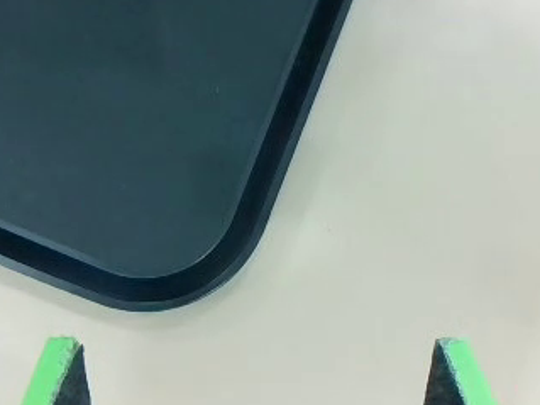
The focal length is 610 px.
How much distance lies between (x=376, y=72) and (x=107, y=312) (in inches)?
7.35

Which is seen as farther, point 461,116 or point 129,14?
point 461,116

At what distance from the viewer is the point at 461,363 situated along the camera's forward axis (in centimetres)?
12.4

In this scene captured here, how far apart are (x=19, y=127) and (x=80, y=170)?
37 millimetres

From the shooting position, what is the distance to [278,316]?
0.312m

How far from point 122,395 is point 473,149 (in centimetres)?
23.2

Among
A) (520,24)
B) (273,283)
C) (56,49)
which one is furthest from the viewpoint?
(520,24)

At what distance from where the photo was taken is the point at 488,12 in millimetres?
332

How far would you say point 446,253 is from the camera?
1.091 feet

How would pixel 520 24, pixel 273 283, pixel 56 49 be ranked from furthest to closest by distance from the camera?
1. pixel 520 24
2. pixel 273 283
3. pixel 56 49

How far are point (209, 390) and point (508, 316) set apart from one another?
0.591 ft

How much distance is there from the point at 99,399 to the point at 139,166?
4.72 inches

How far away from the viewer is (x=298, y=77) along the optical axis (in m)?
0.302

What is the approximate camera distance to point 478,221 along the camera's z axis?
13.23 inches

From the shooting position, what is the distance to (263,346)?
1.021 feet

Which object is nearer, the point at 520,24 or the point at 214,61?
the point at 214,61

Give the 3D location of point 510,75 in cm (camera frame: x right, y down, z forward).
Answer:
(14.2, -7.4, 33.7)

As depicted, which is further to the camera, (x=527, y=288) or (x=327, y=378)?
(x=527, y=288)

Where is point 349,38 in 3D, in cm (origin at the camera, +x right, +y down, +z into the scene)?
(4.2, -8.7, 31.4)

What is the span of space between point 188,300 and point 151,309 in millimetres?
18

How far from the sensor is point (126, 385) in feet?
0.972

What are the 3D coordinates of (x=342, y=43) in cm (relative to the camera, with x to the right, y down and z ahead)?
(3.8, -8.4, 31.4)

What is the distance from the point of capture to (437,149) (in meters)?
0.328
